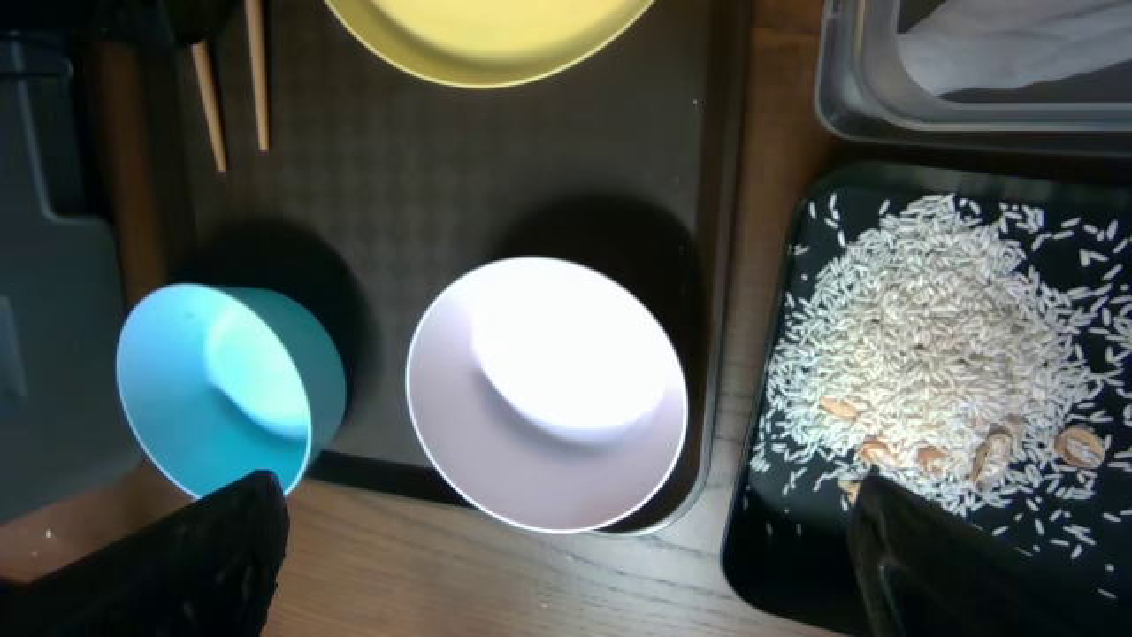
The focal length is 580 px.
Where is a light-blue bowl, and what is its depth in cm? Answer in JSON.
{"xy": [230, 363], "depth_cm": 33.3}
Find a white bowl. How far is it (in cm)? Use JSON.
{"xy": [543, 374], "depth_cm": 27.7}
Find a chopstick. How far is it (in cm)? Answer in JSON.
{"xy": [202, 62], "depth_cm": 29.1}
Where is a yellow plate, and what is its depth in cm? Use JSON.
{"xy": [466, 43], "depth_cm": 25.5}
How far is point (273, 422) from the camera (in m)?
0.336
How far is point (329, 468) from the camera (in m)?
0.331
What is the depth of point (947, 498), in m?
0.246
